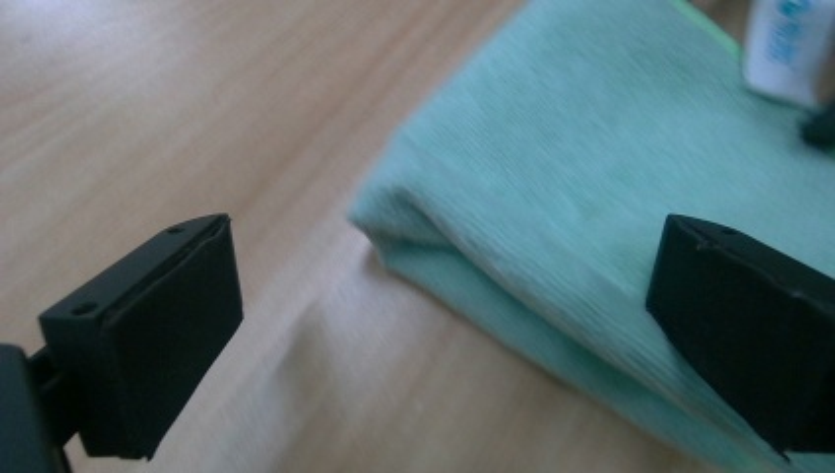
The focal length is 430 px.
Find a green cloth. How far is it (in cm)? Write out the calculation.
Pixel: (595, 131)
Opposite edges: (565, 379), (749, 92)
Size in the image = √((749 − 565)² + (379 − 92)²) = 341 px
Real size ≈ 9.6 cm
Distance from the camera = focal length × real size ÷ size in the image = 430 × 9.6 ÷ 341 = 12.1 cm
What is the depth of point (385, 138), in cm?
14.7
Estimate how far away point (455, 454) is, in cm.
11.1
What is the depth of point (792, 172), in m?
0.11
